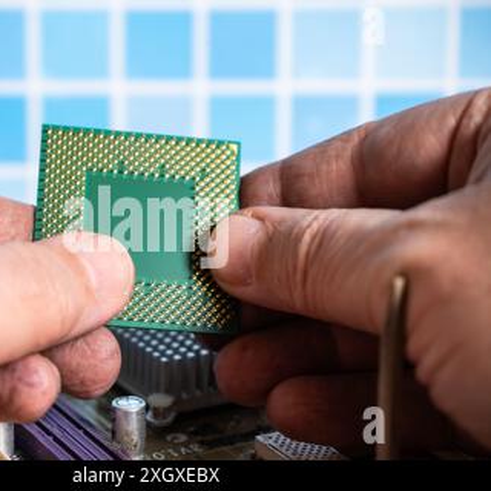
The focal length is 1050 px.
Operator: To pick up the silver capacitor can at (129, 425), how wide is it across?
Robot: 0.008 m.
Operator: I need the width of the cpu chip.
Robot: 0.054 m.
